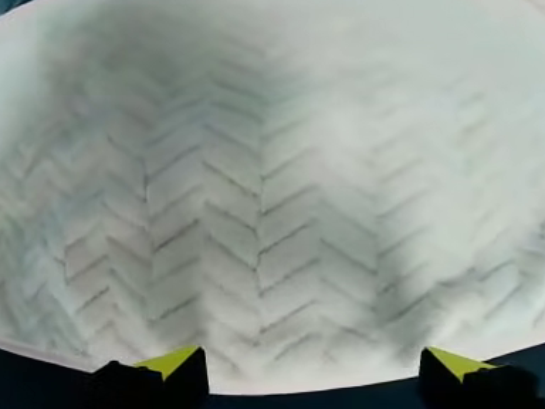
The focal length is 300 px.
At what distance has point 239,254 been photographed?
13.0 cm

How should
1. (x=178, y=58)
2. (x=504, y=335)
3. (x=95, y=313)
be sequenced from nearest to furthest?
1. (x=504, y=335)
2. (x=95, y=313)
3. (x=178, y=58)

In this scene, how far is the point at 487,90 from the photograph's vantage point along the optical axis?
141mm

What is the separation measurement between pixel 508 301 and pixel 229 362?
0.141 meters

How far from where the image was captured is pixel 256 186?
136 millimetres

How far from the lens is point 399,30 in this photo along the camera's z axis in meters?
0.156

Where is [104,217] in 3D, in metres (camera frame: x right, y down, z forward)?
(-0.090, 0.004, 0.141)

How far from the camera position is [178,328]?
0.125 m

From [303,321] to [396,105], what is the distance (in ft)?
0.382

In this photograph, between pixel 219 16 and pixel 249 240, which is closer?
pixel 249 240

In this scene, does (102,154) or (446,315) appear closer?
(446,315)

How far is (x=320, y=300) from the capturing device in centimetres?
12.2

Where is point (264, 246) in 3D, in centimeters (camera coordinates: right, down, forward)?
(-0.3, 1.8, 12.9)

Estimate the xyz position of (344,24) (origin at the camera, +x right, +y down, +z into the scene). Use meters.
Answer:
(0.039, -0.114, 0.159)

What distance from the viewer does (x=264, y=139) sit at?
0.141 m

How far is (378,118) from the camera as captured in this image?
14.0cm

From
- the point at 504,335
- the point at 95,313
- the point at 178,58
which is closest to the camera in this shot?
the point at 504,335

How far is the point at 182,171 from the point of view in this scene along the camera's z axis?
0.141 meters

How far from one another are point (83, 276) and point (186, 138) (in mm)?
91

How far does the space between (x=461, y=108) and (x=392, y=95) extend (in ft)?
0.139

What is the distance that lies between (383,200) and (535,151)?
11.3cm

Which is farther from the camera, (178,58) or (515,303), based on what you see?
(178,58)

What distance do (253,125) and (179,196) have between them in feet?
0.160
